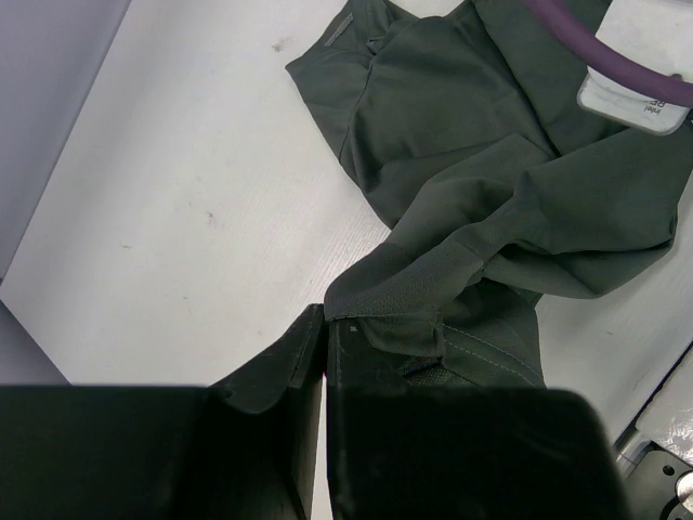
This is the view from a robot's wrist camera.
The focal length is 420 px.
So how far away from us is the surface at (153, 16) in this picture?
Answer: 52.2 centimeters
Find out if the surface at (271, 482) is farther than 4 centimeters from the camera
Reply YES or NO.
Answer: YES
Given the surface at (419, 347) and the surface at (391, 33), return the one closer to the camera.
Answer: The surface at (419, 347)
i need the depth for the surface at (33, 28)
Answer: 50.7 centimeters
